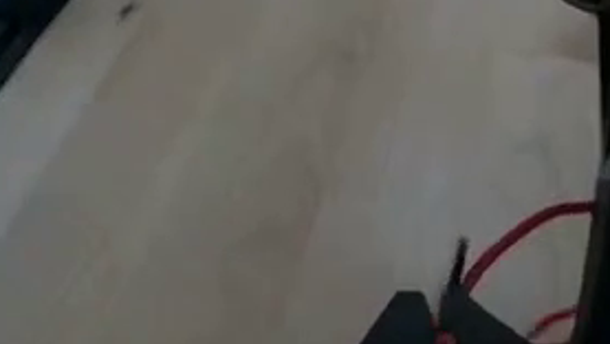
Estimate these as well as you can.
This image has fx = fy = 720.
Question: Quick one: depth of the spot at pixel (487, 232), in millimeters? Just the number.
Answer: 200

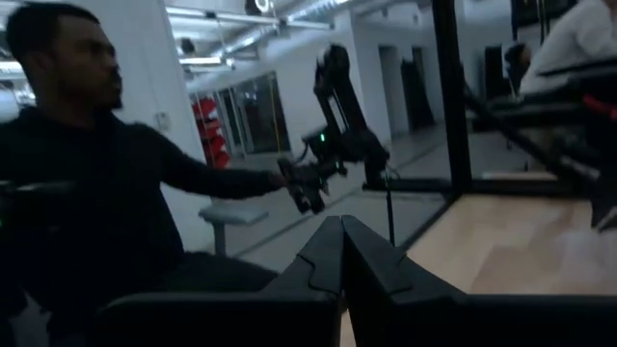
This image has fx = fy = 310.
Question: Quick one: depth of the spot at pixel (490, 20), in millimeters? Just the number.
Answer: 4331

